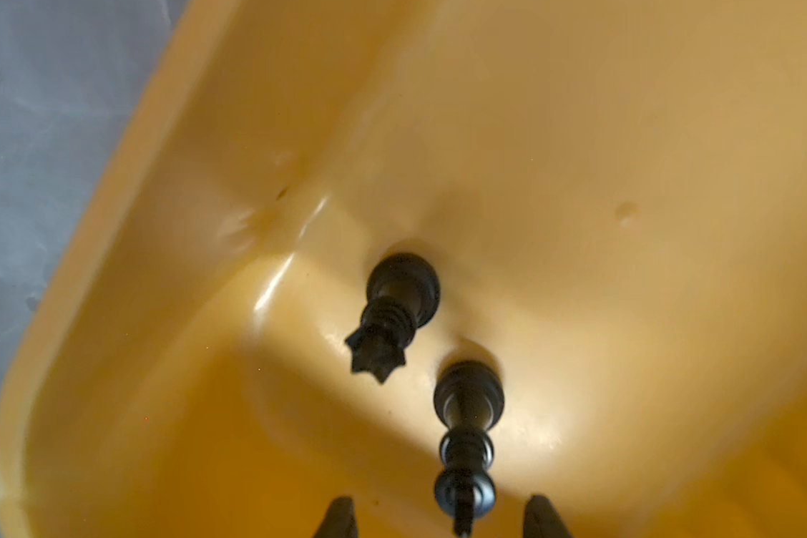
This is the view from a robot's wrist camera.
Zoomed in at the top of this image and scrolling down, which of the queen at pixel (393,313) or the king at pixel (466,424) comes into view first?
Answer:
the queen
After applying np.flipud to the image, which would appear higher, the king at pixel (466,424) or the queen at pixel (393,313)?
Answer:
the king
